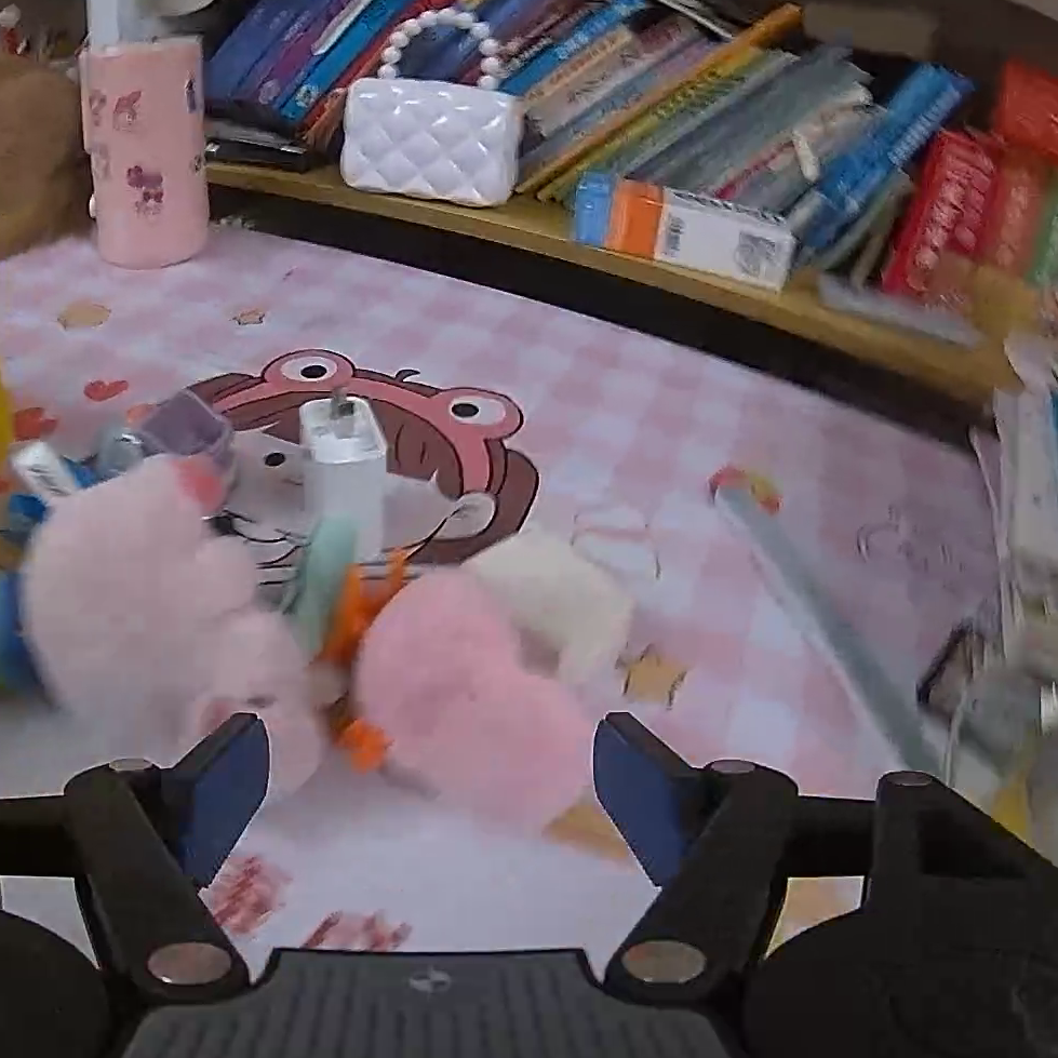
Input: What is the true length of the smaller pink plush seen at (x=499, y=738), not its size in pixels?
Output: 78 mm
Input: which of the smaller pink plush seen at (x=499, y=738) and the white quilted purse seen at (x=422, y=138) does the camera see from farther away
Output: the white quilted purse
